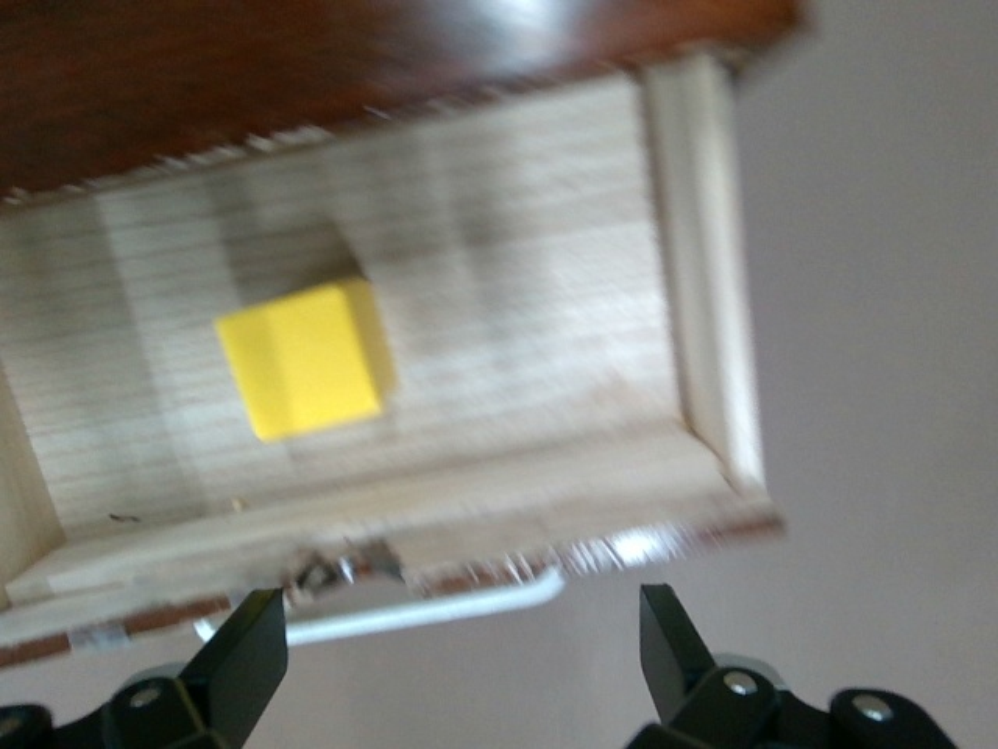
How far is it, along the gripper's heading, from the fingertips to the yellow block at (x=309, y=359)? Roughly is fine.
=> about 7cm
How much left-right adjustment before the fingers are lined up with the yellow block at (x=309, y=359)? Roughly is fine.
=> 6cm to the left
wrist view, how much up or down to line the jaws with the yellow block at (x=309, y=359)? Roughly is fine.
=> 6cm up
